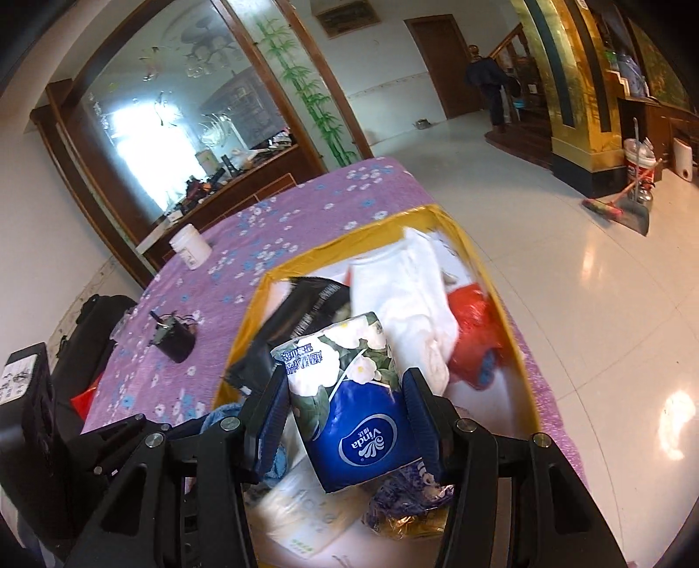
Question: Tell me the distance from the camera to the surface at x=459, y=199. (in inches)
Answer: 69.7 in

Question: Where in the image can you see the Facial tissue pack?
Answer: x=306, y=511

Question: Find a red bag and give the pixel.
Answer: x=474, y=332

